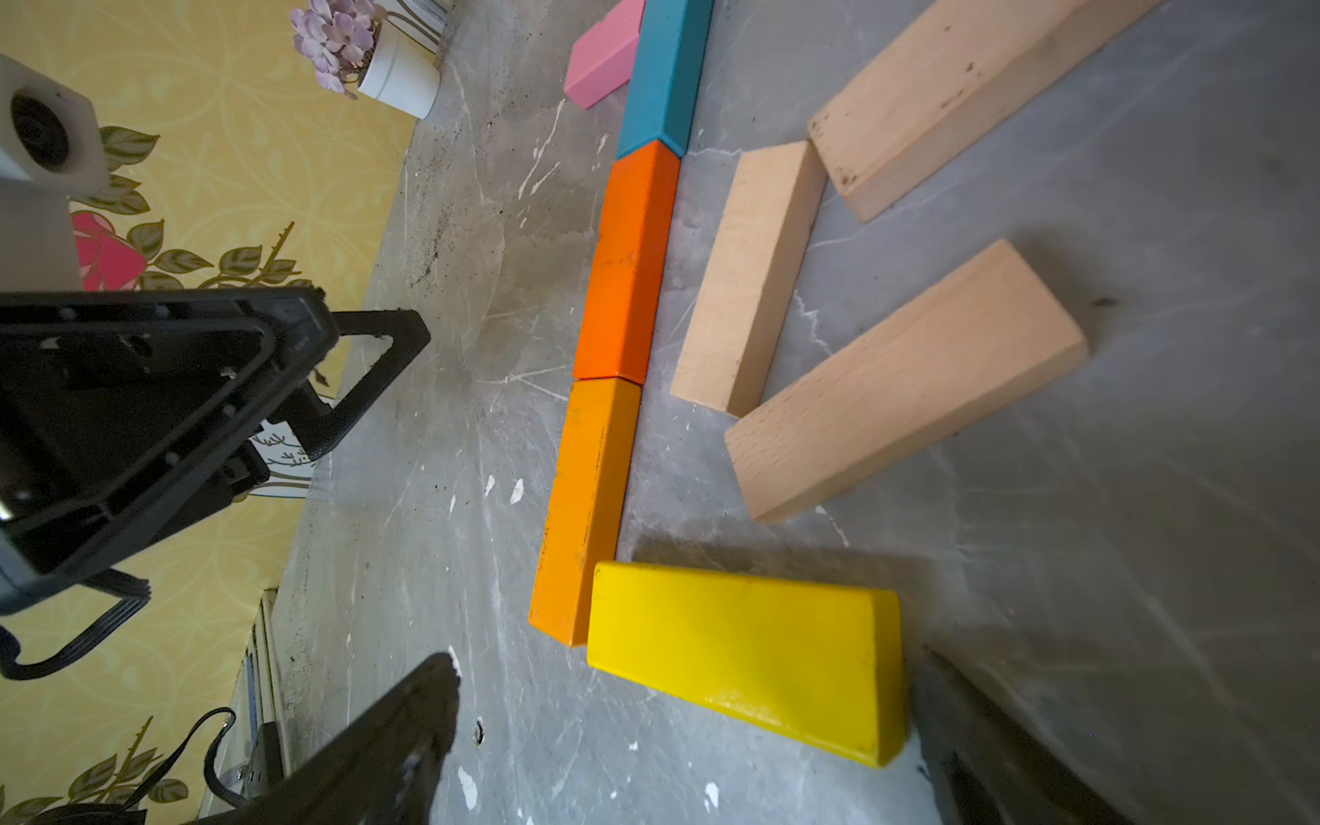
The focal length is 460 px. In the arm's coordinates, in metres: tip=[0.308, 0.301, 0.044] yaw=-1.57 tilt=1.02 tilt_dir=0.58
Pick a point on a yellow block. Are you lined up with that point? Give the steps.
Yellow block: at (744, 644)
Spot straight below the gripper: (740, 668)
Gap right in the picture ≈ 0.001 m
Gap up in the picture ≈ 0.005 m
Picture right, in the arm's axes = (cos(yaw), sin(yaw)) = (cos(-1.57), sin(-1.57)) = (0.001, -1.000)
Picture up, in the arm's axes = (-sin(yaw), cos(yaw)) = (1.000, 0.001)
Move = gap right · picture right + gap up · picture up = 0.001 · (0.001, -1.000) + 0.005 · (1.000, 0.001) = (0.005, -0.001) m
New position = tip + move = (0.308, 0.301) + (0.005, -0.001) = (0.313, 0.300) m
Distance to move = √(0.005² + (-0.001)²) = 0.005 m
Lined up (within 0.02 m)? 0.005 < 0.02, so yes
